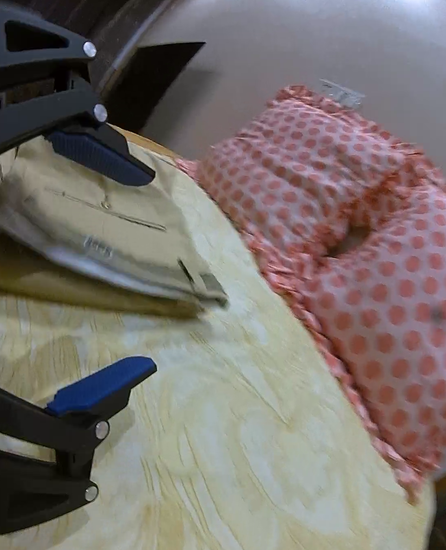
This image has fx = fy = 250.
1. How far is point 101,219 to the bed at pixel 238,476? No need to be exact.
~217 mm
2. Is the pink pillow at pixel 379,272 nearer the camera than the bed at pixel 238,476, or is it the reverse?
the bed
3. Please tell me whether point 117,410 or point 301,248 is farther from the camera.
point 301,248
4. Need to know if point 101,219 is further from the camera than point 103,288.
yes
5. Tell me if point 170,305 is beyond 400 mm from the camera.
no
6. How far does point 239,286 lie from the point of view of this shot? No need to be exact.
~322 mm
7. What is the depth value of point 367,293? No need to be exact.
~327 mm
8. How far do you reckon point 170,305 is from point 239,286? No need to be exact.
~139 mm
